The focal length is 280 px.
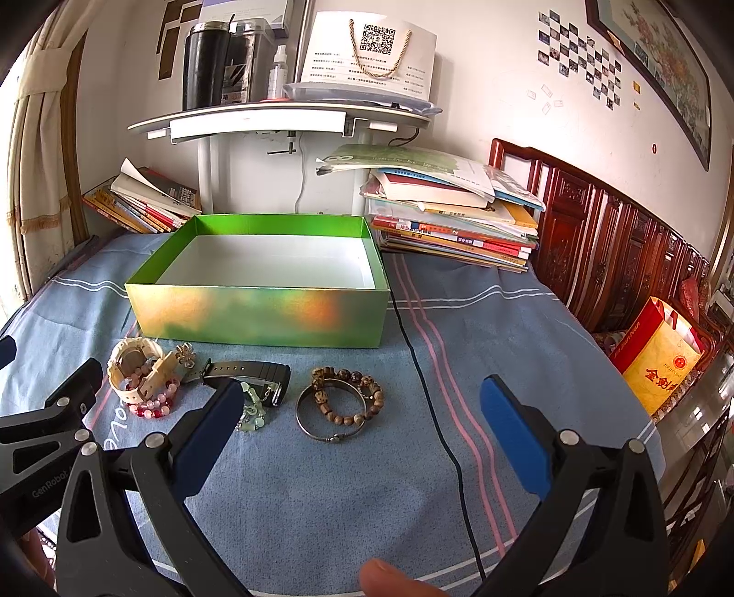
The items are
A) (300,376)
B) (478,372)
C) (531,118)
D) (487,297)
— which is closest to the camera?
(300,376)

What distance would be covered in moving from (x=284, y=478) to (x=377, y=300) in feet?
0.56

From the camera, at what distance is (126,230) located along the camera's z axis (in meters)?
0.47

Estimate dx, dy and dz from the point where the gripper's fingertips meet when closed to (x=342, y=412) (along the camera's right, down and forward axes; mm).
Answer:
(-19, 61, 99)

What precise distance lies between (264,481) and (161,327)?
19.7 centimetres

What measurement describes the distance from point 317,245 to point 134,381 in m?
0.32

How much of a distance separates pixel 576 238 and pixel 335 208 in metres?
0.77

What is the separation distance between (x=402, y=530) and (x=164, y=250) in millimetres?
389

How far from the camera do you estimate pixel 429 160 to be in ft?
1.33

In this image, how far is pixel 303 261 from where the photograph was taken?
430 millimetres

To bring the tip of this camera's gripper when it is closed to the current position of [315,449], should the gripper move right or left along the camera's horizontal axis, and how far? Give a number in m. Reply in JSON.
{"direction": "left", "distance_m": 0.038}

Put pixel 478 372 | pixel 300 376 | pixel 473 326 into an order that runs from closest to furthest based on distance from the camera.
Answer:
pixel 300 376
pixel 478 372
pixel 473 326

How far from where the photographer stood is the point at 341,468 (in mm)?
183

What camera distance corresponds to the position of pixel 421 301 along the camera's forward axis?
0.38 m

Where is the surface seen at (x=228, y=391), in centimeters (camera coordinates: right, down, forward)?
(-4.8, 3.3, 8.9)

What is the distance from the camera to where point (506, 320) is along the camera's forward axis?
355 millimetres

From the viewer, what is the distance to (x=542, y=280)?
0.77 metres

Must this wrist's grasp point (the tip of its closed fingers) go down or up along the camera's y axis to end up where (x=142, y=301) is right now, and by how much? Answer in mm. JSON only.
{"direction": "up", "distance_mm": 33}

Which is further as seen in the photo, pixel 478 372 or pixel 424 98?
pixel 424 98

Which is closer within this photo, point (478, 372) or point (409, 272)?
point (478, 372)

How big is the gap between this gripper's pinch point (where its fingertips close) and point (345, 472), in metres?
0.11

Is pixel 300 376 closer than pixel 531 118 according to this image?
Yes

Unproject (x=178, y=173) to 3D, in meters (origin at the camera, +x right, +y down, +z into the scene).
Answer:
(-0.457, -0.310, 0.540)

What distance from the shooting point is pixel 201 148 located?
1.510ft

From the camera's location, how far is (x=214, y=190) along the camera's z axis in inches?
23.03

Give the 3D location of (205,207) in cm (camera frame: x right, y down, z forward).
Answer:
(-35.0, -20.3, 53.7)

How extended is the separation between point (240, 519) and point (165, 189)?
2.014ft
